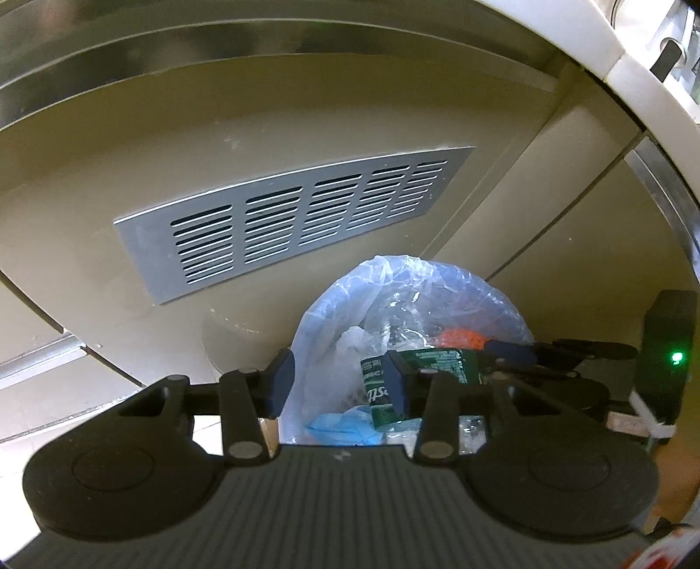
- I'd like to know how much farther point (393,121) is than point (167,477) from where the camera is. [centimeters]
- Approx. 10 cm.
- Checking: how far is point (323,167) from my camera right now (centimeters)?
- Approx. 16 cm.
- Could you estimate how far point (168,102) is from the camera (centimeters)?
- Approx. 8 cm.
